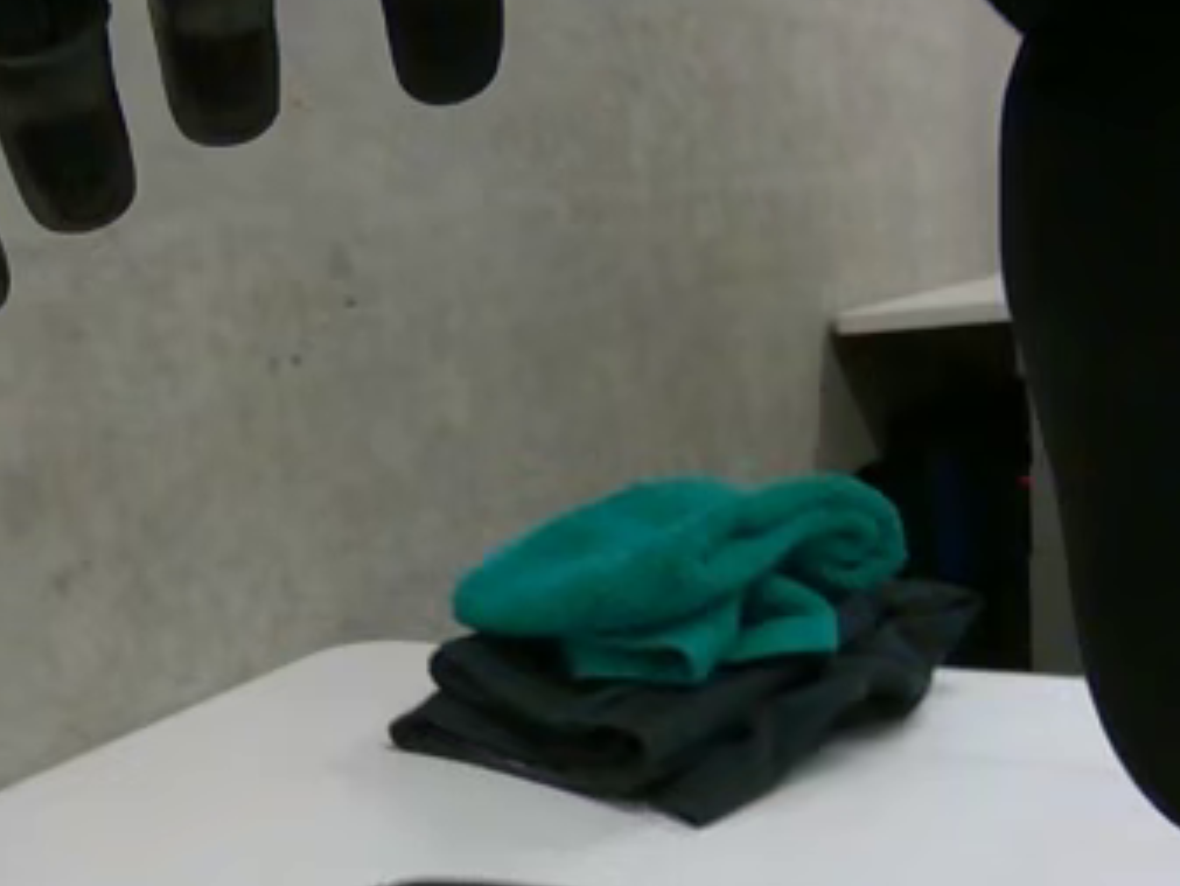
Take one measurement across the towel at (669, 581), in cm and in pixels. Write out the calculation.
Actual span ≈ 23.1 cm
Edge pixels: (455, 591), (893, 571)
Span in pixels = sqrt((893 - 455)^2 + (591 - 571)^2) = 438 px
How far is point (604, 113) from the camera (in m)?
1.299
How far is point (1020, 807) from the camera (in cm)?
58.2
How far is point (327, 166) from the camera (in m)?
0.995
